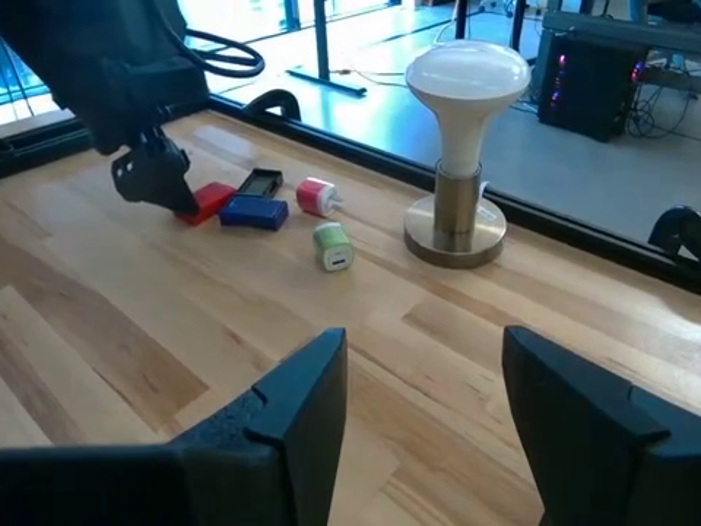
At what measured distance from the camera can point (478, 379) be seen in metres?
0.329

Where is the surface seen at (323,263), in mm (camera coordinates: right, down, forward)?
(-23, 1, 426)

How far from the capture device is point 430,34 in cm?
418.3

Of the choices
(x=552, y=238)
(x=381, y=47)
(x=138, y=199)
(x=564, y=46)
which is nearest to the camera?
(x=138, y=199)

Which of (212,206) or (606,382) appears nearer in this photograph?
(606,382)

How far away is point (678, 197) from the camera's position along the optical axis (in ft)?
6.814

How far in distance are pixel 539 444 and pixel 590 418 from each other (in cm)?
2.1

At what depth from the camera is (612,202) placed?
6.780 feet

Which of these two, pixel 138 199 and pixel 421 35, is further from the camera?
pixel 421 35

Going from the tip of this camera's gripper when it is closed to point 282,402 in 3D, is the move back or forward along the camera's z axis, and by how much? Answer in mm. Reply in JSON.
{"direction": "back", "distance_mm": 38}

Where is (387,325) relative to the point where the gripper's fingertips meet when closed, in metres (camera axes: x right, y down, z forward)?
(0.011, 0.031, 0.270)

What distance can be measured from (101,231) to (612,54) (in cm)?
272.1

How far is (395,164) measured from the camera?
0.563 m

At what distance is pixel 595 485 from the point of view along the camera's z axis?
0.067 m

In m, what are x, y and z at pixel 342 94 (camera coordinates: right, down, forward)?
(-0.047, -1.160, 3.264)

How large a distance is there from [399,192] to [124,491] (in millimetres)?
518

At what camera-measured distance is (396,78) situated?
3419 millimetres

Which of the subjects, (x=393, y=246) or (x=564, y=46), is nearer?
(x=393, y=246)

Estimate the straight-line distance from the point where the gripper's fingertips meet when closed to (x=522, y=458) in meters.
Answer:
0.218

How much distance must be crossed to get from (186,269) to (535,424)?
0.402 metres

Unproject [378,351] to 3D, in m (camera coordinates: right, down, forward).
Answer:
(0.022, 0.066, 0.356)

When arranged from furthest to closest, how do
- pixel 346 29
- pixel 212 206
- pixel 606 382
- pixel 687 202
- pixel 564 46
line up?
pixel 346 29 > pixel 564 46 > pixel 687 202 > pixel 212 206 > pixel 606 382

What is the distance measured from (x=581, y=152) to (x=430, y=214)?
2.396 m

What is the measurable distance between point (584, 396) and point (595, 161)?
2.700 metres

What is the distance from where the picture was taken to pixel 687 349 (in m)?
0.336

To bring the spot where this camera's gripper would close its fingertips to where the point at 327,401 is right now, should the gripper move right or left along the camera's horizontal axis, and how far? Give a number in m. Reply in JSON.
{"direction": "left", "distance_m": 0.024}

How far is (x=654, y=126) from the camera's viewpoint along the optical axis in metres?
2.640
